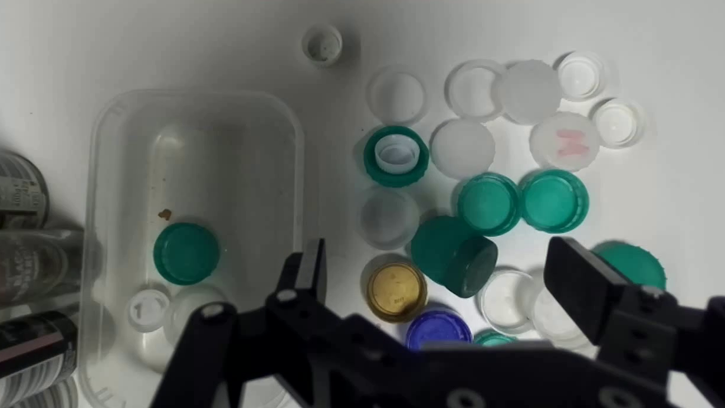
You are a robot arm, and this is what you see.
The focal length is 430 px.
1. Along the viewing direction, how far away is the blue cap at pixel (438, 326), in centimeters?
26.7 centimeters.
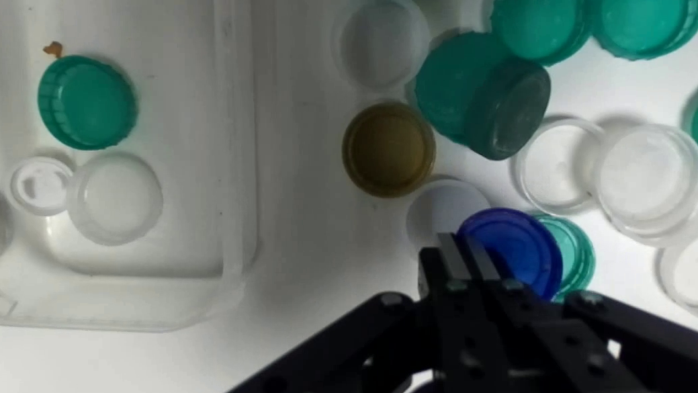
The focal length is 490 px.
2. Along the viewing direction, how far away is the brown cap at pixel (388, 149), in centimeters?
21.5 centimeters.
